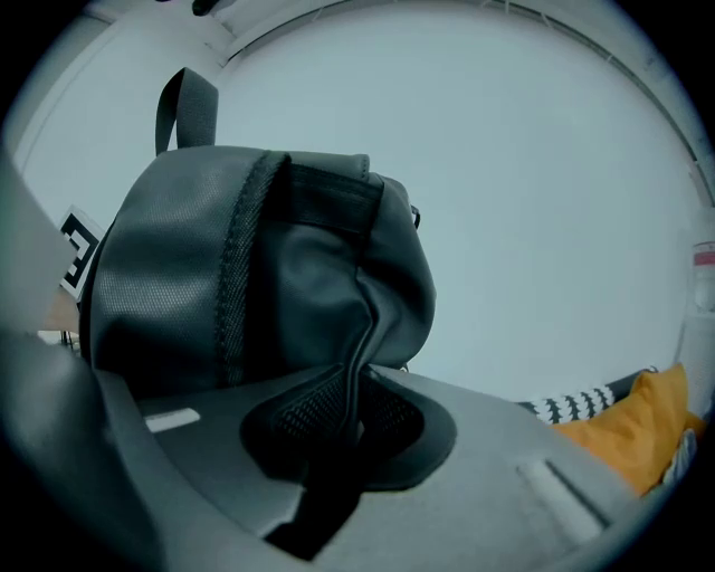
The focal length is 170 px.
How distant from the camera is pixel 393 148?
0.308 metres

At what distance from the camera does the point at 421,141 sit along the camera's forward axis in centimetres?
29.1

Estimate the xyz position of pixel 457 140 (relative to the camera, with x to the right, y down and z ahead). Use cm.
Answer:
(22.1, -31.8, 26.9)

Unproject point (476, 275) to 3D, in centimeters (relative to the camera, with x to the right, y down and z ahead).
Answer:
(22.2, -1.8, 27.5)

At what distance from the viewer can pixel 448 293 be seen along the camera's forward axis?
284 millimetres

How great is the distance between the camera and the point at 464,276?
0.280m

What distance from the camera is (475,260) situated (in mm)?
276

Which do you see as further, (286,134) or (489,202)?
(286,134)

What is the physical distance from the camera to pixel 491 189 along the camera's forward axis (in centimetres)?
26.0

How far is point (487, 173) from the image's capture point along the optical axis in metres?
0.259

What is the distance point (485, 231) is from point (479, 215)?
0.113ft

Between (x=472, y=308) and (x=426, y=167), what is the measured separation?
296 mm

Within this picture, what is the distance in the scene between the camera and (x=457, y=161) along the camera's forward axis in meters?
0.274

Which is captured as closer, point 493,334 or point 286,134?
point 493,334

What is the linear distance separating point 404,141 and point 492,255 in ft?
0.998

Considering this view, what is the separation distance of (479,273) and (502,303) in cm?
7.3
